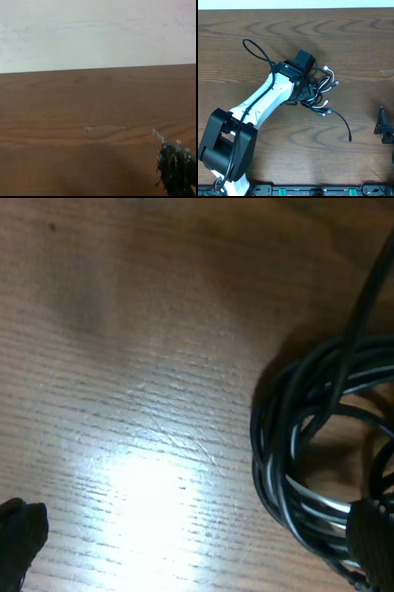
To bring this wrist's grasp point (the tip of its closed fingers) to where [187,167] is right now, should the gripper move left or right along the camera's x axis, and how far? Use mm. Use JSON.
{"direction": "right", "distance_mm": 53}

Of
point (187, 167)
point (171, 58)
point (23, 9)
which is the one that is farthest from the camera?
point (171, 58)

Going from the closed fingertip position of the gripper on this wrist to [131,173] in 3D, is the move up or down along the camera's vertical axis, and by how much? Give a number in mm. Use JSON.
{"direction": "down", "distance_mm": 81}

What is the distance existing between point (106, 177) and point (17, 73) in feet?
1.543

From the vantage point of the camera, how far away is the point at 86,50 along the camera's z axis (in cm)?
58.8

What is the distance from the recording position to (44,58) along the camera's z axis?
1.899ft

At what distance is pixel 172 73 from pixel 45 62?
41.2cm

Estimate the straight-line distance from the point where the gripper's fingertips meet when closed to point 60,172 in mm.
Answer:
202

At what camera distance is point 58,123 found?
37.2 cm

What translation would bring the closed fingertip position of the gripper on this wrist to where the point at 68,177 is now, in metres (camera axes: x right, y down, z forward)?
(-0.029, 0.088, 0.173)

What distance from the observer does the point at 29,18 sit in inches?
20.00

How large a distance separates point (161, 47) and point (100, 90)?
0.277 metres

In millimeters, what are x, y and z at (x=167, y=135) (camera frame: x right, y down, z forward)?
(127, 70, 358)

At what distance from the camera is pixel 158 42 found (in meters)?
0.611

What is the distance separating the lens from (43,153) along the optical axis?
0.301m

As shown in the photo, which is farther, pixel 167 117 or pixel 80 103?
pixel 80 103

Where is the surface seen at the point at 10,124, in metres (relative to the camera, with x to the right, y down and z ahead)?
(-0.190, 0.058, 0.360)

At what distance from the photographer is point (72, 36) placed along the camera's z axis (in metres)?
0.556

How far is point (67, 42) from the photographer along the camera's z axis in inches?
22.17

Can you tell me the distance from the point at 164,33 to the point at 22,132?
0.520 metres

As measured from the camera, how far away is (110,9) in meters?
0.536

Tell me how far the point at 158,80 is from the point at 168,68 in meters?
0.110

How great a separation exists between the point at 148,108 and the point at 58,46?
0.338 meters

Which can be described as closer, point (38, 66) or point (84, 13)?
point (84, 13)

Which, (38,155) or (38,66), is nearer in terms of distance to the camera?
(38,155)

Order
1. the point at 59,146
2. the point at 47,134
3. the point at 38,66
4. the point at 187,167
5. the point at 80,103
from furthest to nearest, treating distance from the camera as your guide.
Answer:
the point at 38,66 → the point at 80,103 → the point at 47,134 → the point at 59,146 → the point at 187,167

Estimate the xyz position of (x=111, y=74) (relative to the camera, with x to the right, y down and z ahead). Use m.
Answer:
(0.042, -0.075, 0.585)
